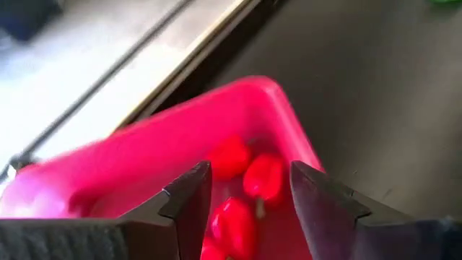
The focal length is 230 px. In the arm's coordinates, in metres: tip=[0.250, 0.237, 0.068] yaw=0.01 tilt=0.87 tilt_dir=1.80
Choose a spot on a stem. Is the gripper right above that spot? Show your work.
Stem: at (260, 212)
Going straight down, the gripper lands at: (268, 197)
Gap right in the image ~ -0.007 m
Gap up in the image ~ -0.007 m
Image right, in the arm's axes = (cos(yaw), sin(yaw)) = (cos(0.01), sin(0.01)) = (1.000, 0.010)
Image up, in the arm's axes = (-sin(yaw), cos(yaw)) = (-0.010, 1.000)
Move = gap right * image right + gap up * image up = -0.007 * (1.000, 0.010) + (-0.007) * (-0.010, 1.000) = (-0.007, -0.007) m
New position = tip + move = (0.250, 0.237) + (-0.007, -0.007) = (0.243, 0.230) m
Length of the move = sqrt((-0.007)**2 + (-0.007)**2) = 0.010 m
Lined up (within 0.02 m)? 0.010 < 0.02, so yes
